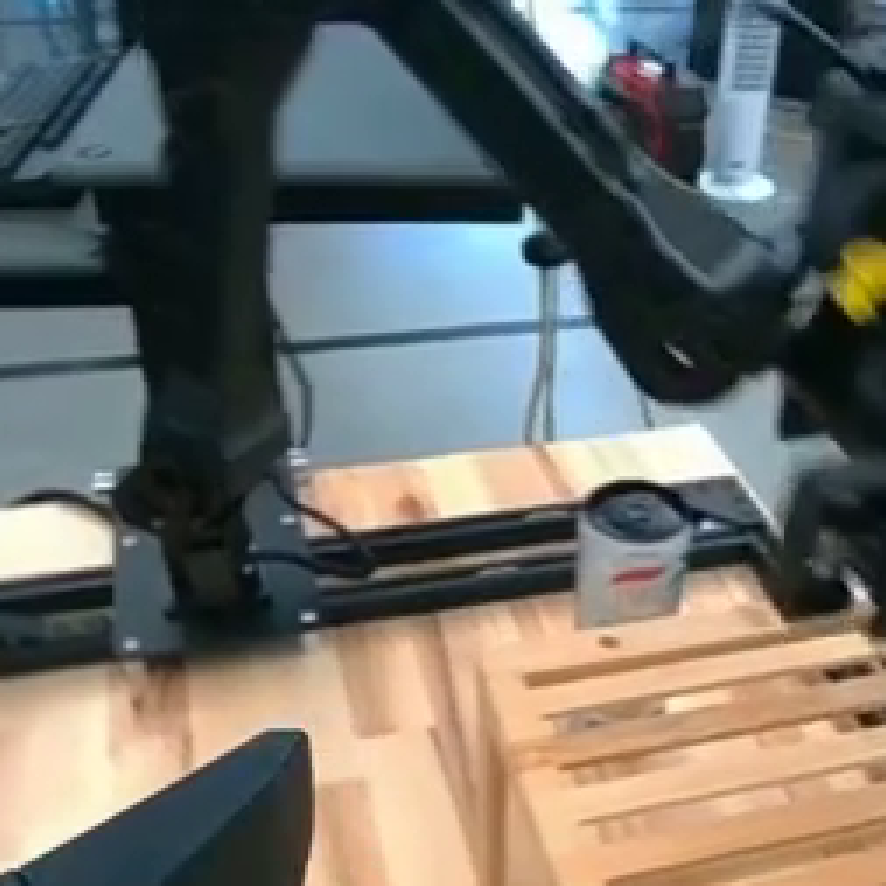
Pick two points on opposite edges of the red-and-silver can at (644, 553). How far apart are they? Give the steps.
Physical size ≈ 5.3 cm
Opposite edges: (579, 553), (684, 553)
Size in the image = 684 - 579 = 105 px
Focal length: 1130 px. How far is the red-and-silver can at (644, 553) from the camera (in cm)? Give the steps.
Depth = focal length · physical size / size in the image = 1130 · 5.3 / 105 = 57.0 cm
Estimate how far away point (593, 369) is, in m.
2.793
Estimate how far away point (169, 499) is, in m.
0.642
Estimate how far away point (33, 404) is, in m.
2.532
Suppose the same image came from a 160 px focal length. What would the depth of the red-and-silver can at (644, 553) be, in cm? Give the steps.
Depth = focal length · physical size / size in the image = 160 · 5.3 / 105 = 8.1 cm
